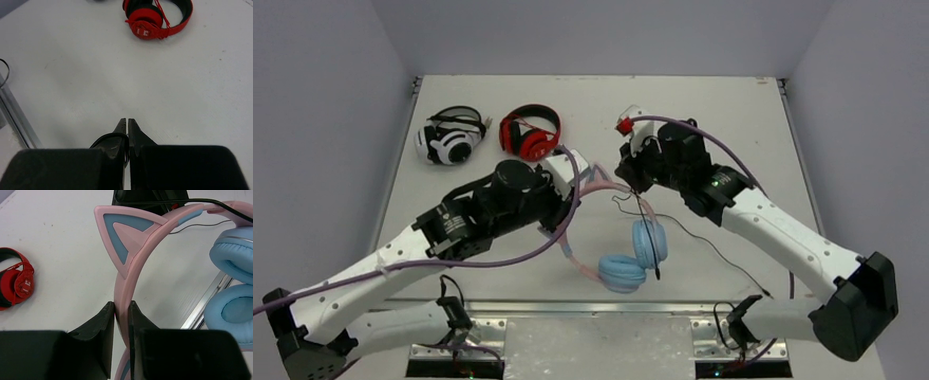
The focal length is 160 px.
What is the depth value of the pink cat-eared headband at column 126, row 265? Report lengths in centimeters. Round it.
12 cm
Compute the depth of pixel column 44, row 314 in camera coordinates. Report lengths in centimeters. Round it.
42 cm
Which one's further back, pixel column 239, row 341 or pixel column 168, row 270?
pixel column 168, row 270
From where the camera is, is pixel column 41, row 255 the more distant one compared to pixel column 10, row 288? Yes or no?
yes
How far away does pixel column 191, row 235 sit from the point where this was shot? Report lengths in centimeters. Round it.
45 cm
